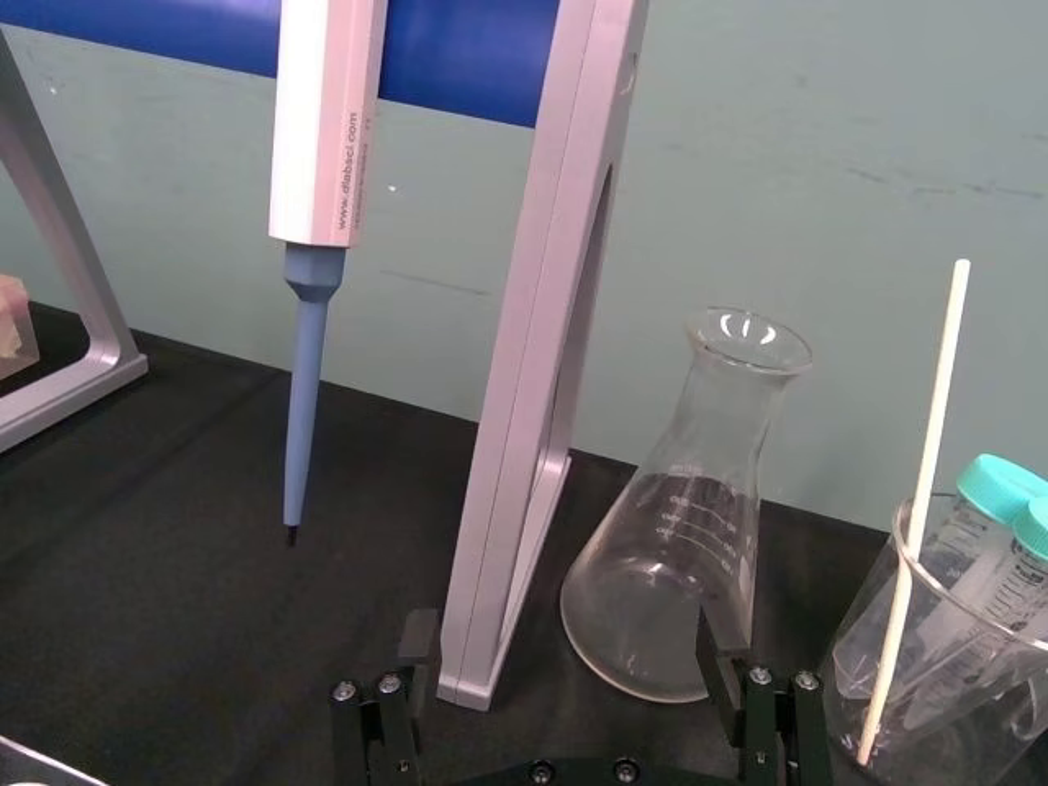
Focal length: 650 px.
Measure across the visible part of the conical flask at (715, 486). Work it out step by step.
True span ≈ 15.3 cm
Endpoints: (620, 687), (790, 331)
Apparent span = sqrt((790 - 620)^2 + (687 - 331)^2) = 395 px
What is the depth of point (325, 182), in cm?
18.2
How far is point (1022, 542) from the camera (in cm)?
20.5
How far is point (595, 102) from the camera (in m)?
0.18
